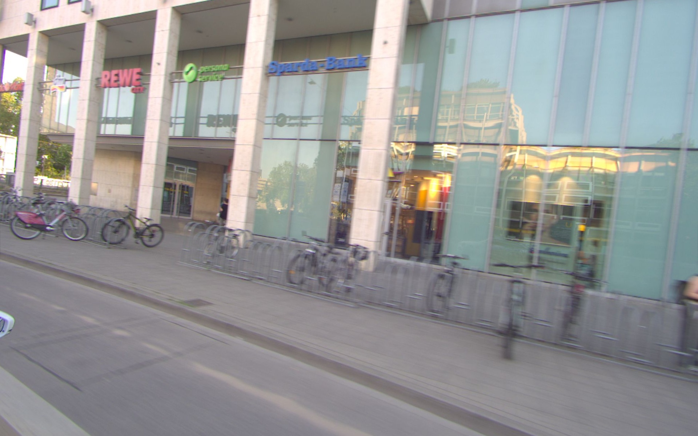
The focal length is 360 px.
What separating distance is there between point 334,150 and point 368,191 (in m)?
4.89

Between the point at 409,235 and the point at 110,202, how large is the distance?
72.3 ft

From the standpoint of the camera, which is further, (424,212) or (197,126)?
(197,126)

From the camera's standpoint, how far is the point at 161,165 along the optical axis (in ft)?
50.5

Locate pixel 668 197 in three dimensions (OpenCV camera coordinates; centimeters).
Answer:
(953, -87, 1075)

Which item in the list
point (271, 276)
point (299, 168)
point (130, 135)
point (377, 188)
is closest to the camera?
point (271, 276)

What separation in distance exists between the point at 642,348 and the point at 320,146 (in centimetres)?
1266

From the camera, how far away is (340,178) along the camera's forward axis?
61.1m

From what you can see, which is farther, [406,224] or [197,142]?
[197,142]

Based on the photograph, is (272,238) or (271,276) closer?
(271,276)

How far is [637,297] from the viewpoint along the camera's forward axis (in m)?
11.0

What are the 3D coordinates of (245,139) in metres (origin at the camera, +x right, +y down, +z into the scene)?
(-3.86, -3.13, 13.19)

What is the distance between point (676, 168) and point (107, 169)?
31.4 m

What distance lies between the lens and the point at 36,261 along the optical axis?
6.76 m

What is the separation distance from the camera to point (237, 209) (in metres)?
13.2

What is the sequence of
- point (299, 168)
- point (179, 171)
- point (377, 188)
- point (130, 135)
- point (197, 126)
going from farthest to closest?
point (179, 171) > point (130, 135) > point (197, 126) > point (299, 168) > point (377, 188)

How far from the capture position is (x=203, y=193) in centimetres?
2640

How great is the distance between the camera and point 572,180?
47.0m

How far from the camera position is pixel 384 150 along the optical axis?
11.0 m

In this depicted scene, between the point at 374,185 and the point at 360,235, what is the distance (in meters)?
1.56

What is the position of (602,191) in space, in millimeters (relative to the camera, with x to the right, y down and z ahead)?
(31737, -4443, 45255)

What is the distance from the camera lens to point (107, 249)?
947 cm

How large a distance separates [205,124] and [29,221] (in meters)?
10.6
